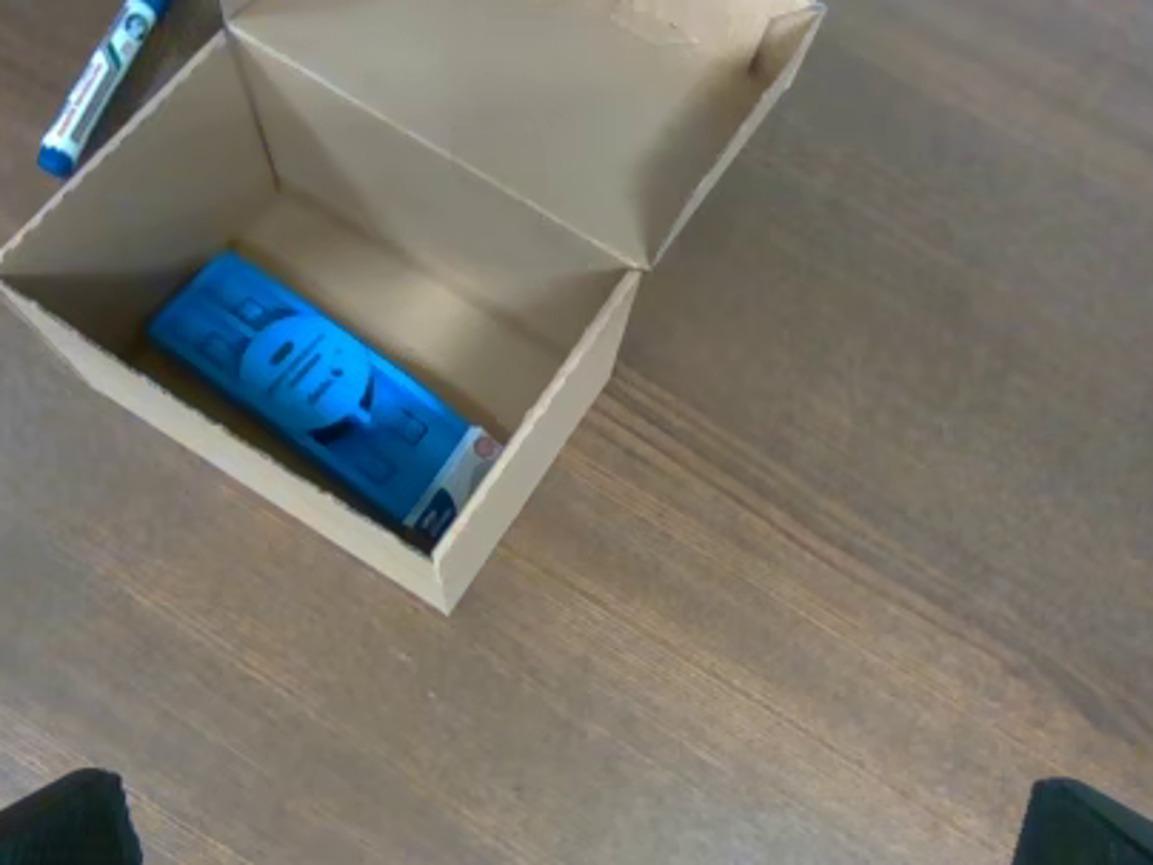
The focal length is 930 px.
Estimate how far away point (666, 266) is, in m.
0.46
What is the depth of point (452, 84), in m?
0.37
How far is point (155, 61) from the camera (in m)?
0.47
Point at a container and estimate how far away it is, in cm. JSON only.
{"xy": [535, 438], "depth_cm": 34.3}
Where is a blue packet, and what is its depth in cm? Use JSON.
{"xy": [306, 392], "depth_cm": 39.3}
